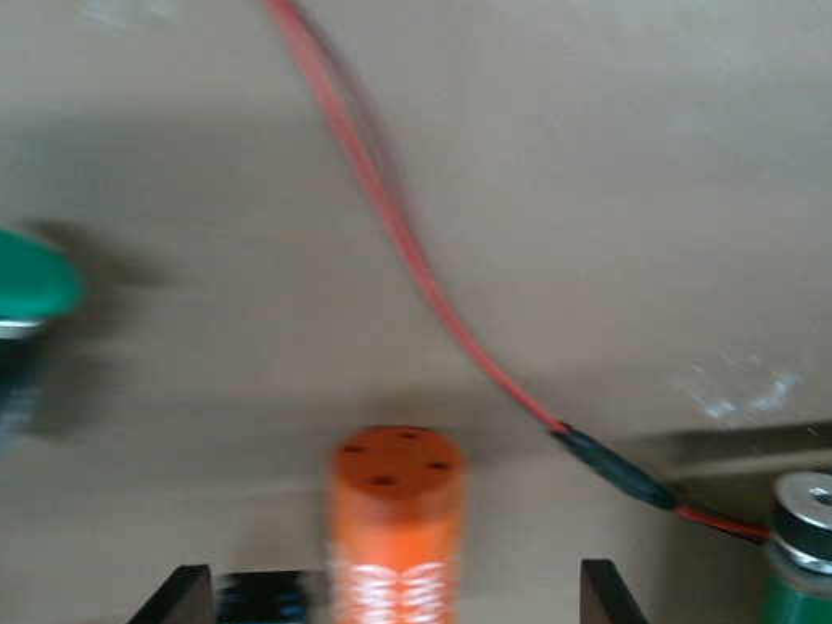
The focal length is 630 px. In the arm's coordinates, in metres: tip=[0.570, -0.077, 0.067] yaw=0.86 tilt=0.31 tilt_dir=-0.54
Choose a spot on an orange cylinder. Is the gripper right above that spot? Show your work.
Orange cylinder: at (396, 476)
Spot straight below the gripper: (400, 478)
Error right in the picture ≈ -0.002 m
Error up in the picture ≈ -0.001 m
Picture right, in the arm's axes = (cos(yaw), sin(yaw)) = (cos(0.86), sin(0.86)) = (0.652, 0.758)
Picture up, in the arm's axes = (-sin(yaw), cos(yaw)) = (-0.758, 0.652)
Move = error right · picture right + error up · picture up = -0.002 · (0.652, 0.758) + (-0.001) · (-0.758, 0.652) = (-0.001, -0.002) m
Target = tip + move = (0.570, -0.077) + (-0.001, -0.002) = (0.569, -0.079) m
Length of the move = √((-0.001)² + (-0.002)²) = 0.002 m
Lined up (within 0.02 m)? 0.002 < 0.02, so yes
